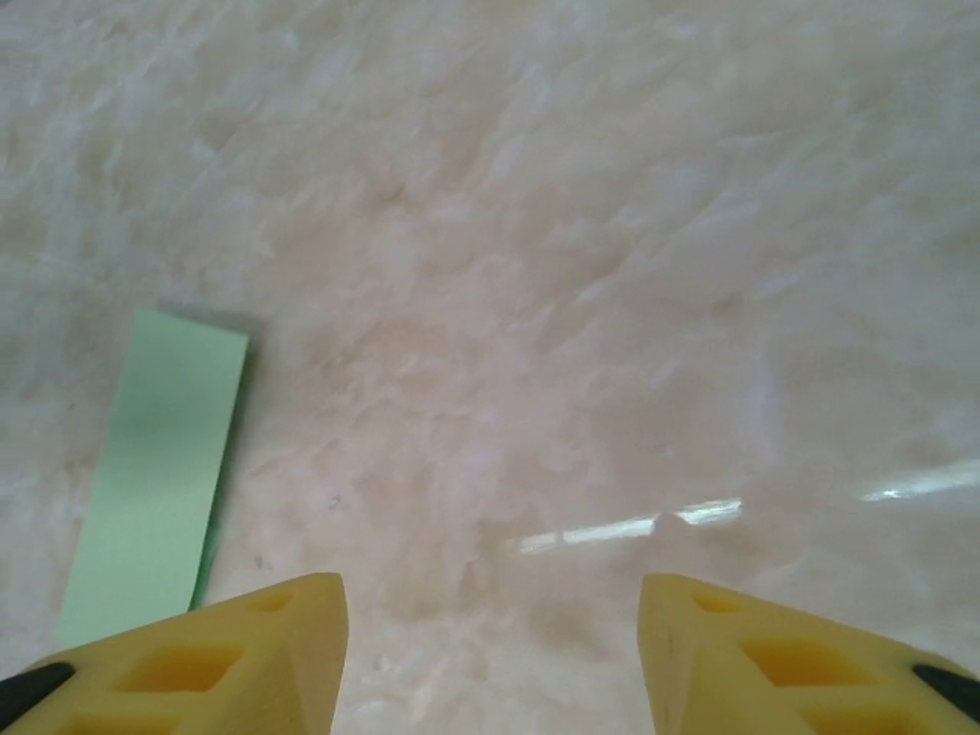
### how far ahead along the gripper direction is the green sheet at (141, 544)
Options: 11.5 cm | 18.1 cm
18.1 cm

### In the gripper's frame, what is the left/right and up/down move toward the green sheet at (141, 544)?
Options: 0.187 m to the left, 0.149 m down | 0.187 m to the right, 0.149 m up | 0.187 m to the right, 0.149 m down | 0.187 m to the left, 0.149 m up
0.187 m to the left, 0.149 m down

